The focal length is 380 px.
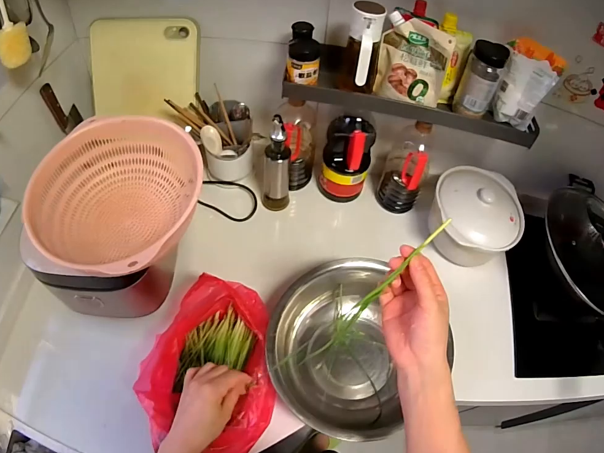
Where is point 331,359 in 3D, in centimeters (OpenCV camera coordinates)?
(5.8, 24.7, 67.4)

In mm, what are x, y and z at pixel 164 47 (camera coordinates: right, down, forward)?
(-274, -366, 671)

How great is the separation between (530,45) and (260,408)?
0.78 metres

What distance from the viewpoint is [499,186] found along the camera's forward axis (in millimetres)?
759

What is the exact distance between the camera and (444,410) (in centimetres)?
35.3

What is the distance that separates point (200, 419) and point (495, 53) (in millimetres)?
710

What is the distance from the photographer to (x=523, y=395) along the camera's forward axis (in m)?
0.64

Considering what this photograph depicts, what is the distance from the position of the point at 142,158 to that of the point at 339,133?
1.289 ft

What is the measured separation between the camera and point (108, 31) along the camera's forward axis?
25.61 inches

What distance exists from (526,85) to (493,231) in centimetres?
29.7

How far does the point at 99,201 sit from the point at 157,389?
32.4 centimetres

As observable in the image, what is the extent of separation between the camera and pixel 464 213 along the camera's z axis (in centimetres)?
70.6

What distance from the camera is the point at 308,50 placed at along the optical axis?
1.935 ft

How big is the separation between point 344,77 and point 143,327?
0.60 m

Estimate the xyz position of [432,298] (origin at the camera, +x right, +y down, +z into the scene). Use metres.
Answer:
(0.137, 0.076, 0.375)

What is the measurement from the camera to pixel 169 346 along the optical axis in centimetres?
62.4

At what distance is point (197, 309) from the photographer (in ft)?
2.07

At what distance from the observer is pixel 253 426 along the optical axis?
51.6cm
